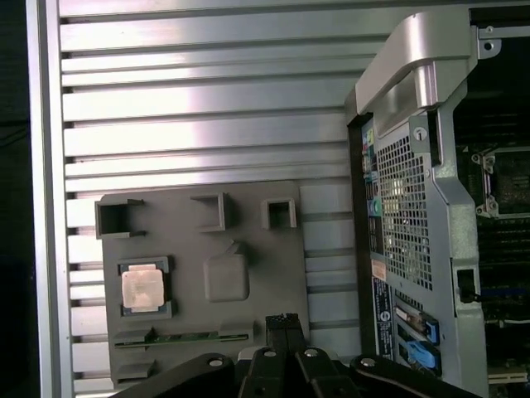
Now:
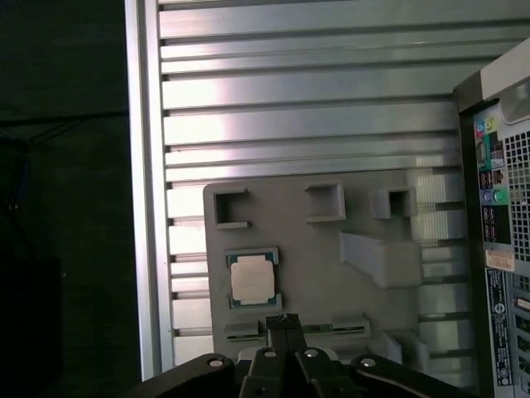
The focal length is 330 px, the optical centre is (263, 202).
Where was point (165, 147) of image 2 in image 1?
[65, 158]
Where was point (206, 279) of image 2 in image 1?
[103, 287]
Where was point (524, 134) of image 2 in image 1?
[388, 148]
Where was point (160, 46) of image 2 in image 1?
[61, 59]
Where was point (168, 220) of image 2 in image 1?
[68, 229]
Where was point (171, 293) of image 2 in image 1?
[70, 301]
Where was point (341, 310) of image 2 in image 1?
[233, 318]
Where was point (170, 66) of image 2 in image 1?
[71, 79]
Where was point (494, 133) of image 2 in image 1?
[372, 146]
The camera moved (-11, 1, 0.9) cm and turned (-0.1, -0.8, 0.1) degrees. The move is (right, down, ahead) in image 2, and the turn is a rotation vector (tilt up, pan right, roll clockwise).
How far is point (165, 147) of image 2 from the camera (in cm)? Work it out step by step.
In image 1: (65, 158)
Lens distortion: small
Without the rotation = (65, 158) rotated by (0.1, 0.8, -0.1) degrees = (71, 158)
Disparity in x = 71 − 165 = -94 px
Pixels from centre = 71 − 263 = -192 px
Depth = (focal length × move right − pixels from centre × move ahead) / disparity = (330 × (-11) − (-192) × 0.9) / (-94) = (-3630 − (-172.8)) / (-94) = -3457.2 / (-94) = 36.8 cm
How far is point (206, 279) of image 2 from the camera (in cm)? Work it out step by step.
In image 1: (103, 287)
Lens distortion: small
Without the rotation = (103, 287) rotated by (0.1, 0.8, -0.1) degrees = (109, 286)
Disparity in x = 109 − 206 = -97 px
Pixels from centre = 109 − 263 = -154 px
Depth = (focal length × move right − pixels from centre × move ahead) / disparity = (330 × (-11) − (-154) × 0.9) / (-97) = (-3630 − (-138.6)) / (-97) = -3491.4 / (-97) = 36.0 cm
